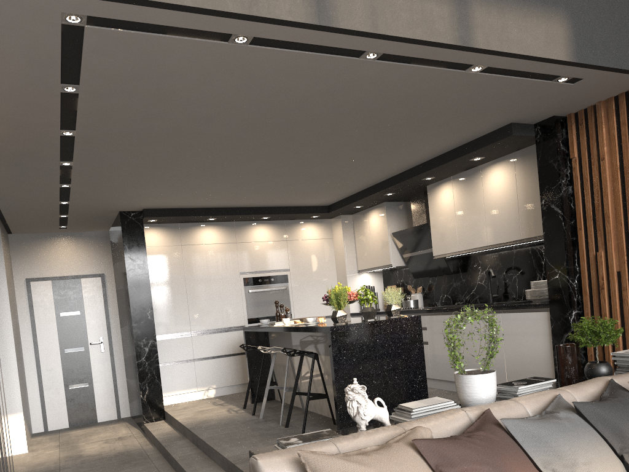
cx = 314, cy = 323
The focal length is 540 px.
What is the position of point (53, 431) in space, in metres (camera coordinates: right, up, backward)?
(-3.47, -1.43, -7.16)

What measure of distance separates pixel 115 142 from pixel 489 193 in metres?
3.45

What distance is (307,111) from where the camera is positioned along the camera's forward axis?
364 centimetres

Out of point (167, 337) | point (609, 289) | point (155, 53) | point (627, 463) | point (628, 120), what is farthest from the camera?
point (167, 337)

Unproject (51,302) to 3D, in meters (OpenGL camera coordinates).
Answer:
(-3.54, 0.28, -7.22)

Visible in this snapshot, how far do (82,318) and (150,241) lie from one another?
63.1 inches

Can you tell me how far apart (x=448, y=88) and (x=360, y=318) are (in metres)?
2.46

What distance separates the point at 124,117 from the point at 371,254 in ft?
14.4

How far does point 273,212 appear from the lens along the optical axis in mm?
6998

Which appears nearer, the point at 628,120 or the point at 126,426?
the point at 628,120

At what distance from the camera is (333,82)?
3.19 m

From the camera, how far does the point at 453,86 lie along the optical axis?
3.46 metres

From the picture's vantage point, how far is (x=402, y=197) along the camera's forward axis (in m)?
6.72

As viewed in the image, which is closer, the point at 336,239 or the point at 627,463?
the point at 627,463

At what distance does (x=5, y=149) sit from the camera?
3.78m

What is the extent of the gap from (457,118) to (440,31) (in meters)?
1.38

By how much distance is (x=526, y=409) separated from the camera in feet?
8.15

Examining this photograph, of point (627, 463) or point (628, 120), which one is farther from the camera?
point (628, 120)

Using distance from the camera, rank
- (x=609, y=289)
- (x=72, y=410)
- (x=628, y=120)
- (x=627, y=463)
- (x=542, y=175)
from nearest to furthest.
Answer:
(x=627, y=463)
(x=628, y=120)
(x=609, y=289)
(x=542, y=175)
(x=72, y=410)

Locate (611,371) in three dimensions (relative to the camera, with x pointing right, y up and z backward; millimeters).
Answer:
(1765, -285, -3196)

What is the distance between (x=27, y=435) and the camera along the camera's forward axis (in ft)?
20.8

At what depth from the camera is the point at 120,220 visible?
20.7 feet

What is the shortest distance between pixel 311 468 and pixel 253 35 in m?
2.01
